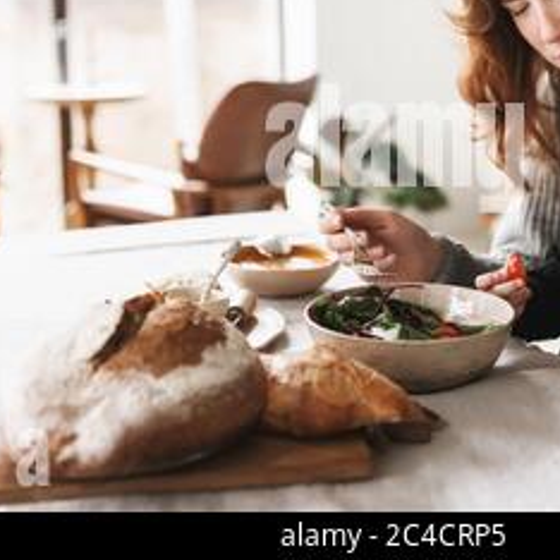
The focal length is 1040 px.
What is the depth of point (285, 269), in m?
1.349
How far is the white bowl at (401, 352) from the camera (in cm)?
97.5
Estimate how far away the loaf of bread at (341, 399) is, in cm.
83.3
